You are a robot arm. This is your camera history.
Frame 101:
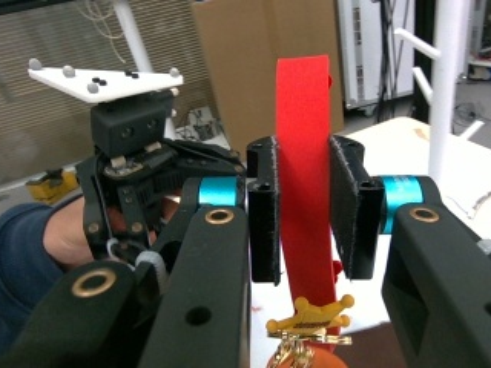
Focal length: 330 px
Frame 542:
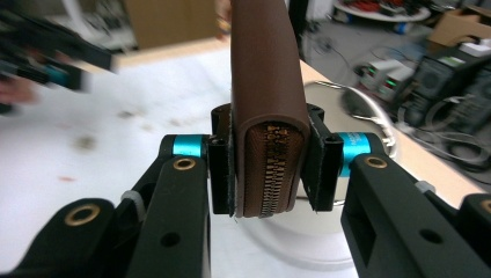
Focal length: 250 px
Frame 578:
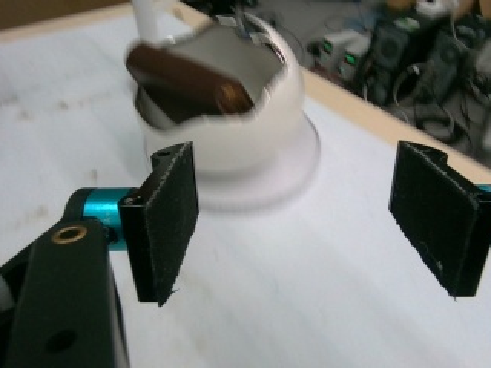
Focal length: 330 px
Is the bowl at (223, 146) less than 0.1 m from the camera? no
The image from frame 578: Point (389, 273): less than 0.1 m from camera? no
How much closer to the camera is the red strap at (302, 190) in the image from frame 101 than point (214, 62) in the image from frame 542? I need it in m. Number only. 0.36
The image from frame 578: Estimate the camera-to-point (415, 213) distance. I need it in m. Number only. 0.10
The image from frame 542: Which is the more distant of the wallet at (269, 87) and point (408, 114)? point (408, 114)
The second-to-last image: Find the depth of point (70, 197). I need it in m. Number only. 0.26
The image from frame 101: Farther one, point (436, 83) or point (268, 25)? point (268, 25)
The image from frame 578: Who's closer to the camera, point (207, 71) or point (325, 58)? point (207, 71)
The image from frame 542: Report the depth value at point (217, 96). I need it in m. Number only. 0.39
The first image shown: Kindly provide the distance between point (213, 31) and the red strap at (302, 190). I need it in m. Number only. 1.74
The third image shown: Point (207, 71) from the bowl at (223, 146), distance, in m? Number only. 0.05
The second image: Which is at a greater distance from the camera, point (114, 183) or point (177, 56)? point (177, 56)
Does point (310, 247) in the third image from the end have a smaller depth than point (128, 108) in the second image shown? yes
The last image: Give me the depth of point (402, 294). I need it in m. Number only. 0.23
